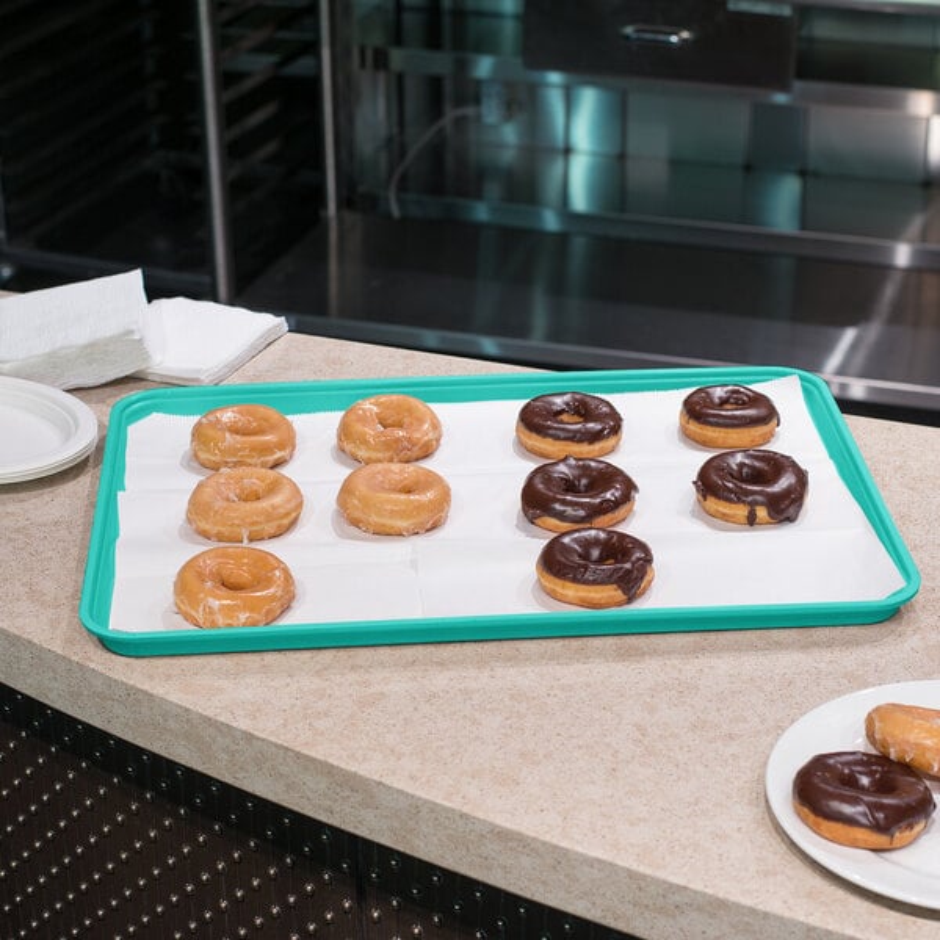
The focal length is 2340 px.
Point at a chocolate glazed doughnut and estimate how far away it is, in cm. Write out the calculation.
Position in the image: (862, 799)
Edge pixels: (793, 785), (931, 813)
Size in pixels = sqrt((931 - 793)^2 + (813 - 785)^2) = 141 px
Actual size: about 9.4 cm
Depth = focal length * actual size / size in pixels = 2340 * 9.4 / 141 = 156.0 cm
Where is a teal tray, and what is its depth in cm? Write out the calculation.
Position in the image: (475, 624)
Edge pixels: (93, 524), (889, 517)
Size in pixels = sqrt((889 - 93)^2 + (524 - 517)^2) = 796 px
Actual size: about 62.4 cm
Depth = focal length * actual size / size in pixels = 2340 * 62.4 / 796 = 183.4 cm
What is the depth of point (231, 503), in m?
1.88
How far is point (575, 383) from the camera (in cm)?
213.4
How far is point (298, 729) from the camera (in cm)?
168.5
